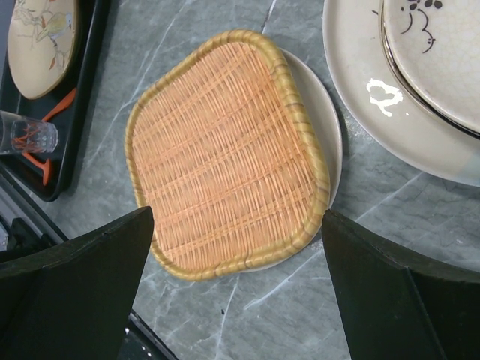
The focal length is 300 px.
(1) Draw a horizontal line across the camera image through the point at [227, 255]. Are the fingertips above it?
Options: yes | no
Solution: yes
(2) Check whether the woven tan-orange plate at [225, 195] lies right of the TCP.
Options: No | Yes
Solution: No
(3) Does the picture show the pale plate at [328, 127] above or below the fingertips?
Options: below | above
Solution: above
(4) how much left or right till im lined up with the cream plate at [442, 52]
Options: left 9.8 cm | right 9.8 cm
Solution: right 9.8 cm
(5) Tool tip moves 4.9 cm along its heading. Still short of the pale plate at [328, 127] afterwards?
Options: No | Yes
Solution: Yes
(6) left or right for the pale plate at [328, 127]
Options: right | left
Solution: right
